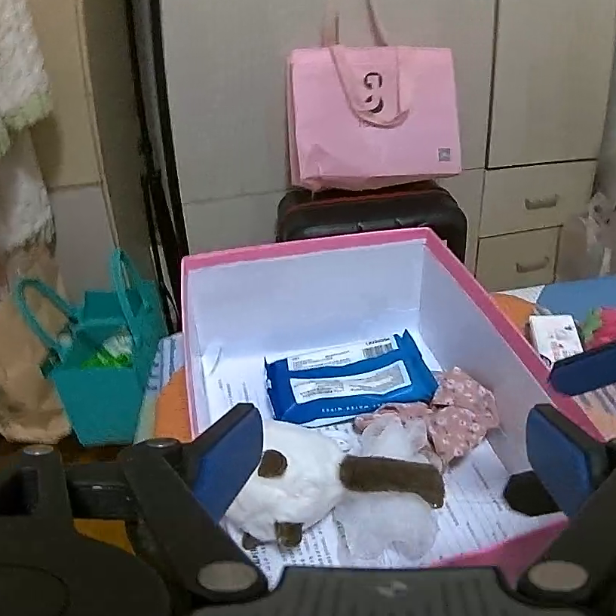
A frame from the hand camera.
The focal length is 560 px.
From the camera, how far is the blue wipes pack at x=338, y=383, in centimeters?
41.7 cm
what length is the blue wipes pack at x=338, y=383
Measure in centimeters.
12.3 cm
